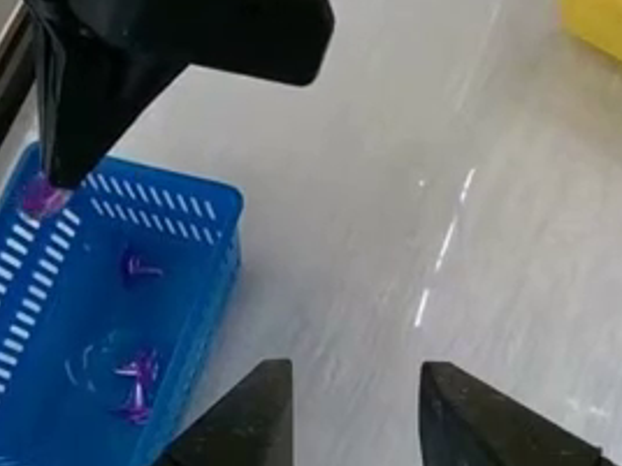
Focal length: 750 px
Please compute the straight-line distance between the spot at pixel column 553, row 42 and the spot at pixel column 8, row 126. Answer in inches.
12 in.
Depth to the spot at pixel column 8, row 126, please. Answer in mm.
427 mm.
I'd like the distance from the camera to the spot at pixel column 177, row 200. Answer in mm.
343 mm.
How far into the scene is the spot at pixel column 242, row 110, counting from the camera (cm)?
40 cm.
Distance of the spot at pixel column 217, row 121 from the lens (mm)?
404 mm.
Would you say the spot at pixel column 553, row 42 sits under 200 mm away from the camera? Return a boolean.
False
